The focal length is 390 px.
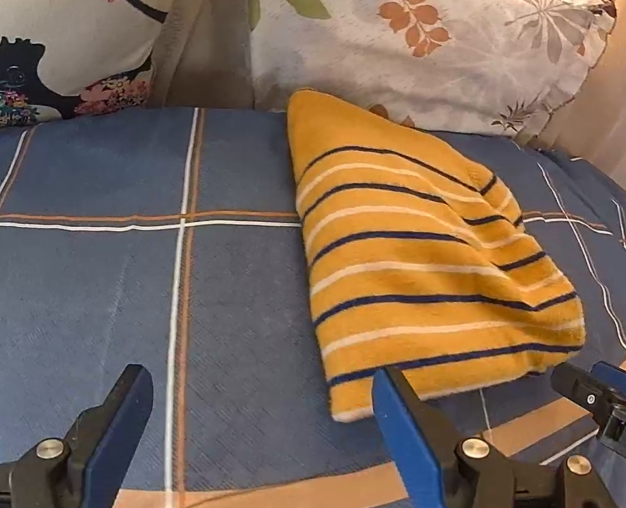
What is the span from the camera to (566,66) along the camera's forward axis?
393mm

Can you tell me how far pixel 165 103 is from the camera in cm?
43.3

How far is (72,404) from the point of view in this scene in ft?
0.611

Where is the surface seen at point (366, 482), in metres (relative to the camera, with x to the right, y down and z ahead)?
(0.036, 0.138, 0.204)

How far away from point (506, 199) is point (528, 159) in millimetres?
218

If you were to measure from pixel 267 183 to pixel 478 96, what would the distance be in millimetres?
300

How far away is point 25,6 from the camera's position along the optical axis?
7.49 inches

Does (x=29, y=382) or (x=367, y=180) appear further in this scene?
(x=367, y=180)

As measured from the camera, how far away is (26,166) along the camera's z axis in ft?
0.923

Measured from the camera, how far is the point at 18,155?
0.285 m

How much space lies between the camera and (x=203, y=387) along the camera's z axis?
215 mm

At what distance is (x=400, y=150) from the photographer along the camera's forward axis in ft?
0.985

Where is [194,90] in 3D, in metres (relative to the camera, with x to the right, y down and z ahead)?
(-0.142, -0.205, 0.430)

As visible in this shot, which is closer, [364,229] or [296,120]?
[364,229]

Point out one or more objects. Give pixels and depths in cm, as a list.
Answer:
- folded yellow garment [422, 247]: 24.2 cm
- blue plaid bedspread [78, 285]: 23.4 cm

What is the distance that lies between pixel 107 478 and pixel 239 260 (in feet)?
0.708

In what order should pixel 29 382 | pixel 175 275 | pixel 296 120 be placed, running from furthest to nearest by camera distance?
pixel 296 120, pixel 175 275, pixel 29 382

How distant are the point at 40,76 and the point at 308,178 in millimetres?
265
